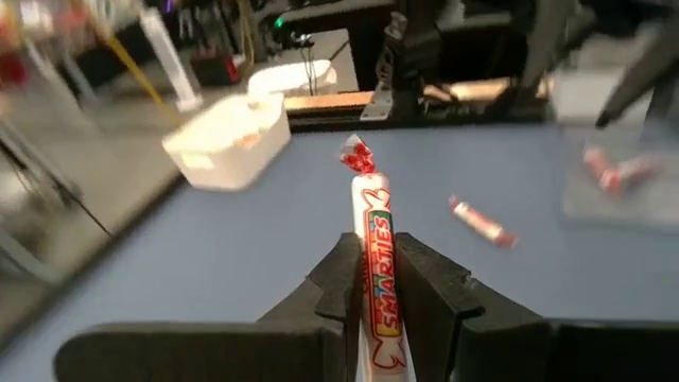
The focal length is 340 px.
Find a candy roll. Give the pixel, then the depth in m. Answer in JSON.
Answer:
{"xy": [378, 255], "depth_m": 0.098}

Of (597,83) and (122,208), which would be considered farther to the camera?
(122,208)

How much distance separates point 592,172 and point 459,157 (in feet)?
0.519

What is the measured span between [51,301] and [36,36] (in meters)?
4.764

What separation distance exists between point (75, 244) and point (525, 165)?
8.223 ft

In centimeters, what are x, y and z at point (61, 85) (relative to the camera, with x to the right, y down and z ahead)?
(-360.4, -139.9, 435.8)

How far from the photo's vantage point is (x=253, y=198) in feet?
1.702

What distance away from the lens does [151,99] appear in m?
4.291

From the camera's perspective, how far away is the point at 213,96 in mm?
3865

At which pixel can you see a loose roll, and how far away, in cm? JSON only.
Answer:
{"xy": [479, 221], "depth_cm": 37.3}

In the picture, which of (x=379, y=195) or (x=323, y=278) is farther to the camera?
(x=379, y=195)

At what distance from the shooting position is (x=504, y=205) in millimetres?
399

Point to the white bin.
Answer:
[225,143]

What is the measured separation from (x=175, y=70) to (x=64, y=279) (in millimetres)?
3731

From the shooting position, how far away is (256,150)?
1.799 feet

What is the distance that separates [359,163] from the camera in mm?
114

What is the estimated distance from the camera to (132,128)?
140.79 inches

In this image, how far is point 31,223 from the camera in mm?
2343

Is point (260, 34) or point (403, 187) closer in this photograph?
point (403, 187)

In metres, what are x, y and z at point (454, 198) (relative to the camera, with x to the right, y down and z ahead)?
(0.139, 0.005, 0.424)
